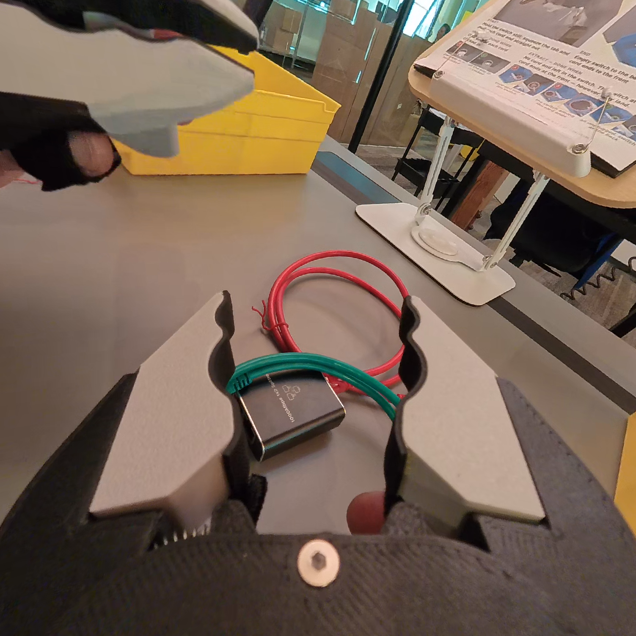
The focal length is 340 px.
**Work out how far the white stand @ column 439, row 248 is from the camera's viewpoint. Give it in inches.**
about 19.0 in

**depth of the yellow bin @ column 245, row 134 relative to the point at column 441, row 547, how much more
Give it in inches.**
about 14.4 in

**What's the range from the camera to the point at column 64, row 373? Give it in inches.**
about 7.7 in

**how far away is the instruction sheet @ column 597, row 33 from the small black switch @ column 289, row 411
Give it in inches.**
about 20.2 in

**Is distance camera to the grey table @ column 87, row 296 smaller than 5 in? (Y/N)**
N

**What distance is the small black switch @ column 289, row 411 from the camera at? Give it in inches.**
about 7.8 in

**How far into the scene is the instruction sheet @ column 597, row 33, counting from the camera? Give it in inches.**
about 14.9 in

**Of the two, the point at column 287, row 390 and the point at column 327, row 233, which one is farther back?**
the point at column 327, row 233

